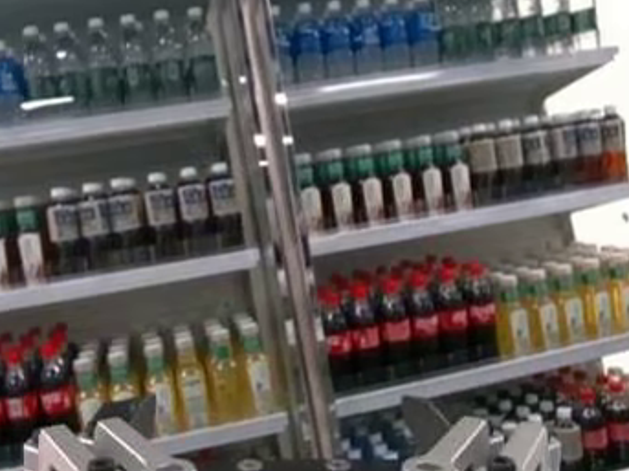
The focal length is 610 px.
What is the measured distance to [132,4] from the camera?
1.519m

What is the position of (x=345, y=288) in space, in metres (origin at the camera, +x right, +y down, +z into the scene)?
(0.071, 0.129, 1.480)

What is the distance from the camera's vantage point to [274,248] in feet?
3.998

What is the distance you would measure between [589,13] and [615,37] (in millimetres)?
697

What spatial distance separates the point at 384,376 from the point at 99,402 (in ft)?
2.050

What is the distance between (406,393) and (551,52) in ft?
3.004

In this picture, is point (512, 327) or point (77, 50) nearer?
point (77, 50)

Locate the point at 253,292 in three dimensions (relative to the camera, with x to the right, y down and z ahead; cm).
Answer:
(-16.6, 15.3, 161.8)

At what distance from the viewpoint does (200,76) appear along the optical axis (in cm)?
134.5

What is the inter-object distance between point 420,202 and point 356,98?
0.285m

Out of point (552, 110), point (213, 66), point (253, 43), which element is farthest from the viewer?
point (552, 110)

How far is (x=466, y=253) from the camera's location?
70.73 inches

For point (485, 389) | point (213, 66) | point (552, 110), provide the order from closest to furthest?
point (213, 66) < point (485, 389) < point (552, 110)

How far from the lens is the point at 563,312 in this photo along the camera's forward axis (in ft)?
4.863

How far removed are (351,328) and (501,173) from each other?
526mm

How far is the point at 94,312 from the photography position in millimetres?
1497

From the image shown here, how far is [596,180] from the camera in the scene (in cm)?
158.3

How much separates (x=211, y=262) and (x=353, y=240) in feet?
1.045

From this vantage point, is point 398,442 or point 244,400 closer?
point 244,400

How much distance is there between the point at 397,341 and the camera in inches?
54.36

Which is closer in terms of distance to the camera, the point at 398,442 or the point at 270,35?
the point at 270,35

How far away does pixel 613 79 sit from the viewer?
2184mm

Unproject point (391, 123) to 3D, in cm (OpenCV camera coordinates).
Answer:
(20.6, -30.7, 172.2)
